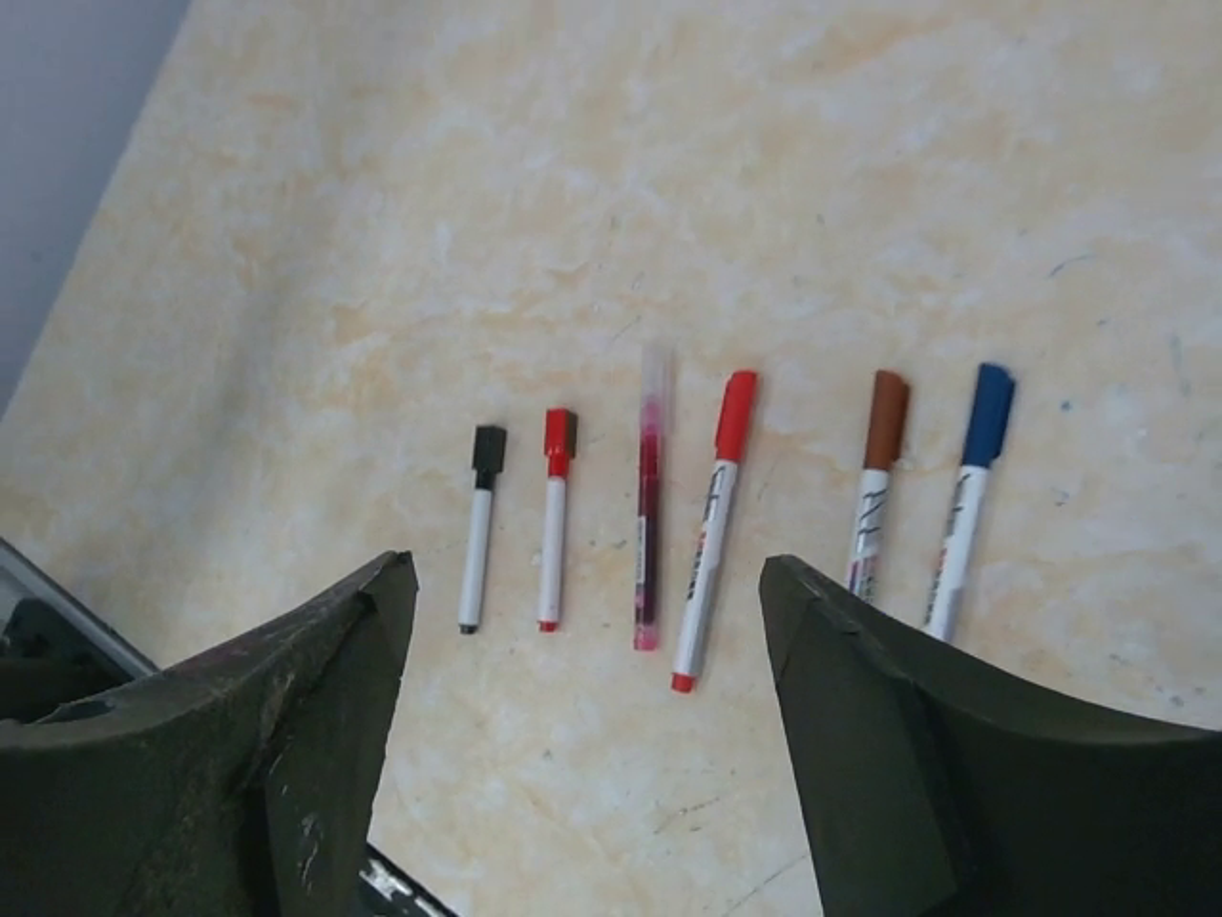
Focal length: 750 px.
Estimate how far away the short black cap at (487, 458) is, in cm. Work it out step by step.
Actual size ≈ 3.1 cm
Opposite edges: (485, 487), (491, 426)
Size in the image = √((491 − 485)² + (487 − 426)²) = 61 px
Depth = focal length × actual size ÷ size in the image = 750 × 3.1 ÷ 61 = 38.1 cm
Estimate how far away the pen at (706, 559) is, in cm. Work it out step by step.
Actual size ≈ 14.0 cm
Opposite edges: (680, 692), (743, 372)
Size in the image = √((743 − 680)² + (692 − 372)²) = 326 px
Depth = focal length × actual size ÷ size in the image = 750 × 14.0 ÷ 326 = 32.2 cm
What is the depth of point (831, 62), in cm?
35.7
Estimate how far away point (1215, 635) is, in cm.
25.0
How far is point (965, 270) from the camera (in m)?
0.310
